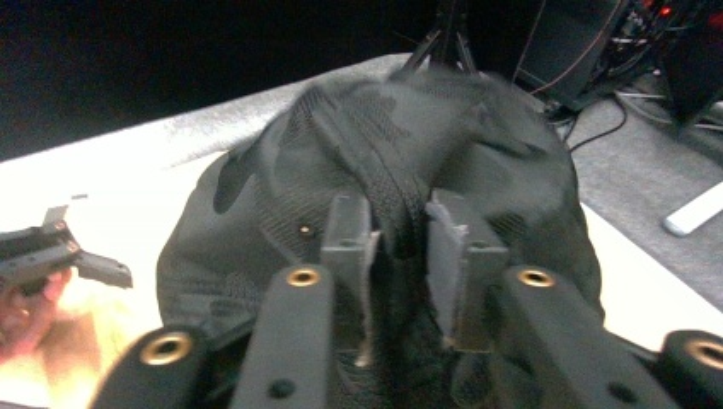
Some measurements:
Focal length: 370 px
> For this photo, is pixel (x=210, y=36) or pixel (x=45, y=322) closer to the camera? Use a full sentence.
Of pixel (x=210, y=36) and pixel (x=45, y=322), nearest the camera position is pixel (x=45, y=322).
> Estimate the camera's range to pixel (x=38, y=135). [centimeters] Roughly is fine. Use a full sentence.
The range from the camera to pixel (x=38, y=135) is 115 cm.
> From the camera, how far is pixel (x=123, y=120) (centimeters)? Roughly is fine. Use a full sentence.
From the lens, pixel (x=123, y=120) is about 123 cm away.
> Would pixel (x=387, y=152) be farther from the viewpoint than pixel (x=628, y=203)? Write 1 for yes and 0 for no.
0
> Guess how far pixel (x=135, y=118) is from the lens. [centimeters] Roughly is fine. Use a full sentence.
Along the camera's viewing axis, pixel (x=135, y=118) is 125 cm out.
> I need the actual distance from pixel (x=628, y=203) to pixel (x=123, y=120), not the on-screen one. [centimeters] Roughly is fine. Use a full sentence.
The distance of pixel (x=628, y=203) from pixel (x=123, y=120) is about 173 cm.
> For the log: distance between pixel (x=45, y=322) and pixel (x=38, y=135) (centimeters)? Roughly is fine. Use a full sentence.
The straight-line distance between pixel (x=45, y=322) and pixel (x=38, y=135) is 119 cm.
